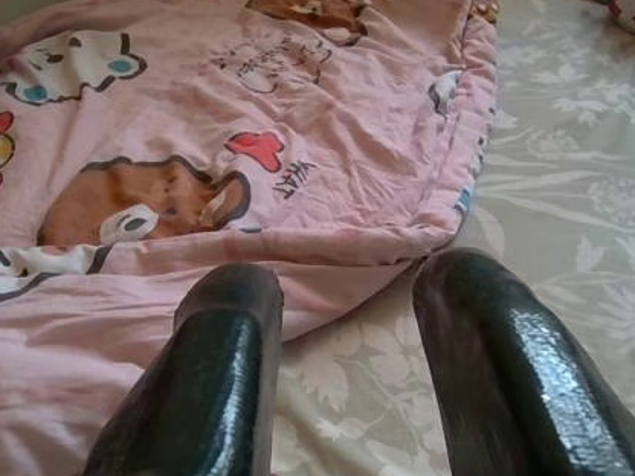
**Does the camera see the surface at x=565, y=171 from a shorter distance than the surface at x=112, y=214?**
No.

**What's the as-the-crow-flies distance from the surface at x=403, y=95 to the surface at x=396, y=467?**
About 46.9 cm.

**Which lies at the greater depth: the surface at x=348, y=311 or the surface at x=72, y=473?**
The surface at x=348, y=311.

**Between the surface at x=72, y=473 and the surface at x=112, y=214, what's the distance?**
About 24.9 cm.

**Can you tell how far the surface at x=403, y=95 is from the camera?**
About 73.1 cm.

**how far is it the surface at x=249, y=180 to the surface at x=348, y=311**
About 16.6 cm.

